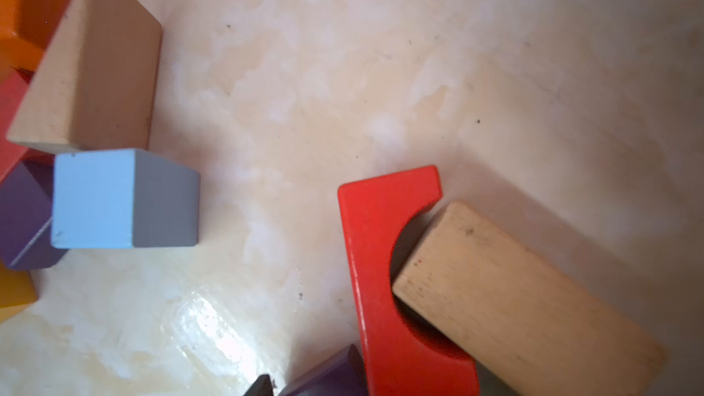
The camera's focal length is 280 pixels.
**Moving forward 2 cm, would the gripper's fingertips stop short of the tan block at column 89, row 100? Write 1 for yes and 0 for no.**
1

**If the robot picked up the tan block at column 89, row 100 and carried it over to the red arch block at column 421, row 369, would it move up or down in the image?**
down

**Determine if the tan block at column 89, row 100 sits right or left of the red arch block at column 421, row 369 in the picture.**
left

